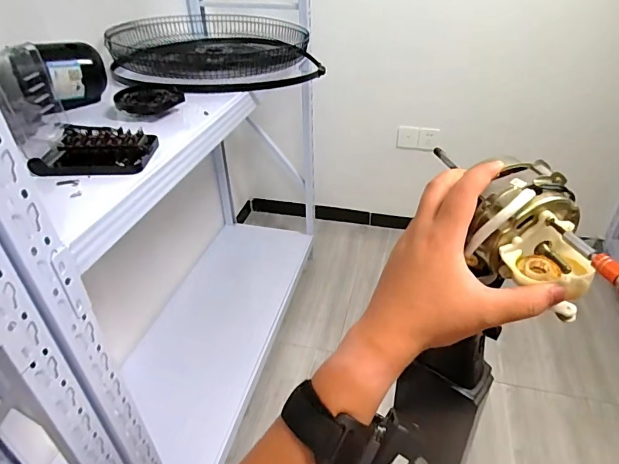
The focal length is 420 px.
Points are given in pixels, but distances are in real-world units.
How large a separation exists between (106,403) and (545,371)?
129.6cm

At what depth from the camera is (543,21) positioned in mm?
1534

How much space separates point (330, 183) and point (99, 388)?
131.0cm

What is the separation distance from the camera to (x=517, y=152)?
70.22 inches

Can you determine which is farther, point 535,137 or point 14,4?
point 535,137

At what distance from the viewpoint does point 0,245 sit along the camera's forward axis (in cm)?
44.4

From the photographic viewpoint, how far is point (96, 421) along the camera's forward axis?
0.614 metres

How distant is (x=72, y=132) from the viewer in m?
0.717

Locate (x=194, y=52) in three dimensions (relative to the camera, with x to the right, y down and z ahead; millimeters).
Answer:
(-304, -480, 1133)

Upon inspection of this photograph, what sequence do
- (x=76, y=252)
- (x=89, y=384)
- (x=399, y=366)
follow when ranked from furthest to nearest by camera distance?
(x=89, y=384), (x=76, y=252), (x=399, y=366)

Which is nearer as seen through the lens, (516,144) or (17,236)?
(17,236)

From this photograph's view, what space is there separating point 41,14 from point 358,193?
1.247m

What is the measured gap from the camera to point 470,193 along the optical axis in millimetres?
301

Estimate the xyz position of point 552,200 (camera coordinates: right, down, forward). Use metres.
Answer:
(0.177, -0.023, 0.299)

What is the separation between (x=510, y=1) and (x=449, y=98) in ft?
1.326

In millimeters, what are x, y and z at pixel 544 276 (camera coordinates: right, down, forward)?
(165, 31, 290)

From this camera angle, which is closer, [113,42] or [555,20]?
[113,42]

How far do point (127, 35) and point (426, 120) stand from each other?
46.45 inches

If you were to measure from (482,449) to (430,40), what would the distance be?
4.703 ft

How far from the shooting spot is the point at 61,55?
33.11 inches

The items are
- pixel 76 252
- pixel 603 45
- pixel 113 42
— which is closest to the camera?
pixel 76 252

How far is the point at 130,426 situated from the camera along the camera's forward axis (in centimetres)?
68.1

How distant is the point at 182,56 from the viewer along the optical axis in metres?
1.132
